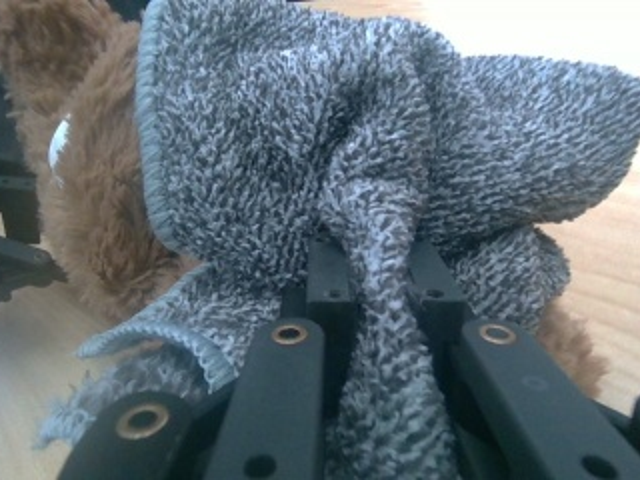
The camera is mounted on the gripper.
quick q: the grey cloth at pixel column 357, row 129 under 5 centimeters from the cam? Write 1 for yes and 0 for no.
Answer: 0
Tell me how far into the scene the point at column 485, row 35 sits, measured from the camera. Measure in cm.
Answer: 39.9
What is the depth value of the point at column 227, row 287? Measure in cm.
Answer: 10.3
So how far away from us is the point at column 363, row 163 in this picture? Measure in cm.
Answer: 9.0
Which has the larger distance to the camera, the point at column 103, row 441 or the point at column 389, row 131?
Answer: point at column 389, row 131
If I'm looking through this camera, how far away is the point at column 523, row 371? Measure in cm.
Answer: 6.2
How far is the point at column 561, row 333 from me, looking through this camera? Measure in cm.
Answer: 17.5
